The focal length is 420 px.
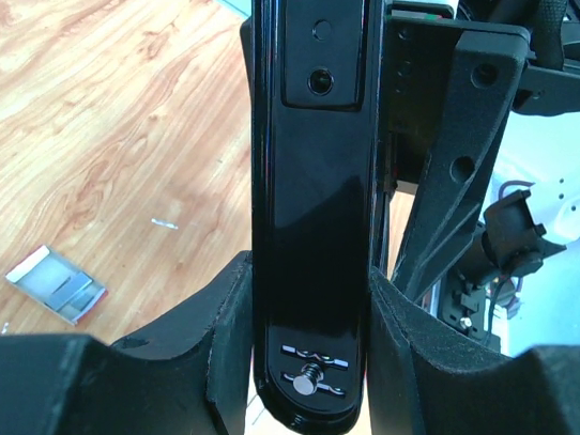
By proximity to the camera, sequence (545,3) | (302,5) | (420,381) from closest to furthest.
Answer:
(420,381), (302,5), (545,3)

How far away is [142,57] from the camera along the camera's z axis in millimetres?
527

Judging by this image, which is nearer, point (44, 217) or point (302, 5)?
point (302, 5)

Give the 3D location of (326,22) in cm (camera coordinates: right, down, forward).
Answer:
(0.9, -4.8, 10.2)

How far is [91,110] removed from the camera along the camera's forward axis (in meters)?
0.461

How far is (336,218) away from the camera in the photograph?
0.112 metres

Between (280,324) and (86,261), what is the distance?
316mm

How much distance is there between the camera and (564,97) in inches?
8.86

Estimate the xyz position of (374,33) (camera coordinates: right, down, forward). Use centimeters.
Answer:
(2.0, -4.5, 10.0)

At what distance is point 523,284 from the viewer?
2.036 ft

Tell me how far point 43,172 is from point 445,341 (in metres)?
0.426

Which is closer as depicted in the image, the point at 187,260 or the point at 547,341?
the point at 187,260

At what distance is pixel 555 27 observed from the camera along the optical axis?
7.95 inches

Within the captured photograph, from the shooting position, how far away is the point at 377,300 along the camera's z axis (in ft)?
0.354

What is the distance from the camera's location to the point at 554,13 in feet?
0.648

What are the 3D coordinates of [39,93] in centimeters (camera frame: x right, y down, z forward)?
(-25.9, -12.8, 44.5)

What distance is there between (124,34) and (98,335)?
37.3 centimetres

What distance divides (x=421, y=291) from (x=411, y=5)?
0.377 ft

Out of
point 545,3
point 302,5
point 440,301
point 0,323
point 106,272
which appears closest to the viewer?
point 302,5

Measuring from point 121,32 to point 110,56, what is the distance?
0.153 feet

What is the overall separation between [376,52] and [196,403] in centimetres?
8.6

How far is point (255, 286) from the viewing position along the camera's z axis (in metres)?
0.123

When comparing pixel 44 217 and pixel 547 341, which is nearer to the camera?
pixel 44 217
